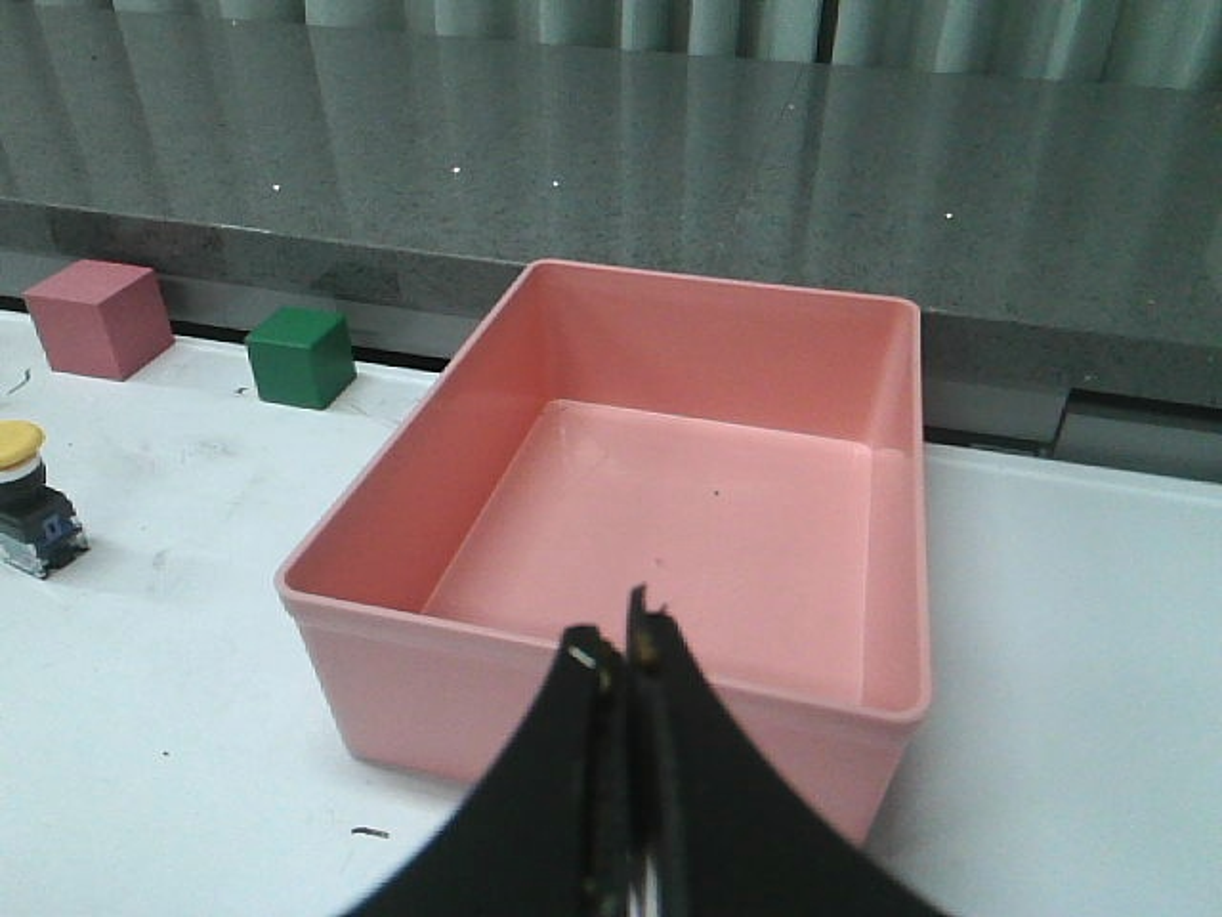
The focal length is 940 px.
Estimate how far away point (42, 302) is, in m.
0.64
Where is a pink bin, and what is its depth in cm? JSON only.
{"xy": [707, 440], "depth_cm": 60.6}
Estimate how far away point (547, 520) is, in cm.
53.8
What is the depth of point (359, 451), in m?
0.60
